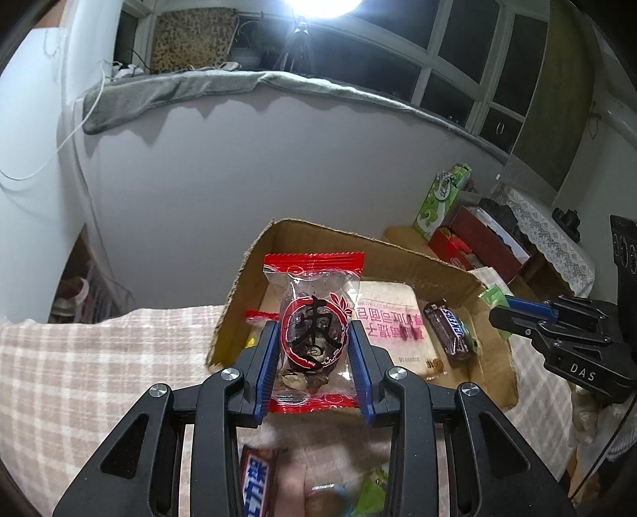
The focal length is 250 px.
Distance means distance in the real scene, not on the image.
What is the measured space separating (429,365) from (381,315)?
6.3cm

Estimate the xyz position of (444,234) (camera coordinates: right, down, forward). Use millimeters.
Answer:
(465, -109, 784)

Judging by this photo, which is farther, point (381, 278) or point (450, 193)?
point (450, 193)

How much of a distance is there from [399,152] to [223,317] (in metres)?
0.699

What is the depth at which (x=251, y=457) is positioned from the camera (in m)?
0.124

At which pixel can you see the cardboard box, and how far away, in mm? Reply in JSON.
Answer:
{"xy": [398, 255], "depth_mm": 254}

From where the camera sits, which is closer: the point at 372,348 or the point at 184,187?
the point at 372,348

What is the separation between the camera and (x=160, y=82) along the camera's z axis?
313mm

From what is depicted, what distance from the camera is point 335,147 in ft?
1.903

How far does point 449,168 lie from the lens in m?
0.762

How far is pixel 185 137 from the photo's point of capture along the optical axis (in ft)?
1.400

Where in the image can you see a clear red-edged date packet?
(315, 329)

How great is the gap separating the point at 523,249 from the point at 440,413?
0.971 m

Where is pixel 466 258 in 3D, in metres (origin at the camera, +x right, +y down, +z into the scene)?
(0.509, -0.021, 0.710)

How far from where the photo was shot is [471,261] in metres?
0.710

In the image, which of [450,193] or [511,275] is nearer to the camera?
[511,275]

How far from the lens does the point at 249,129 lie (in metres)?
0.472

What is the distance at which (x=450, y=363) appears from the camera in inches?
8.76

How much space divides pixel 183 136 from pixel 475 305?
0.605 m
